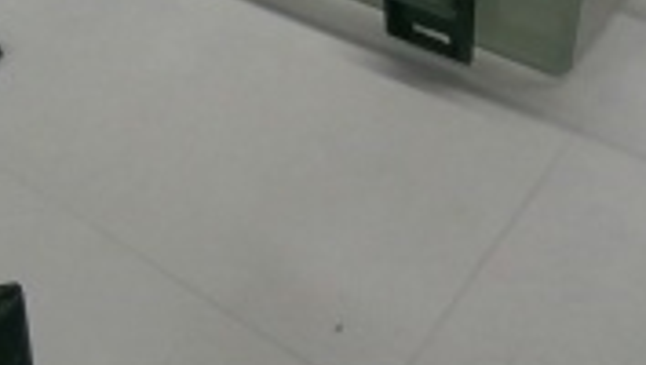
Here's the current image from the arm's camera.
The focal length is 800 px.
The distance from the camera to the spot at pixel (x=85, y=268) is 218 millimeters.
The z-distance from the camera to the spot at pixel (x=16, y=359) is 85 millimeters.
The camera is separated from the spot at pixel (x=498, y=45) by 224 millimeters.
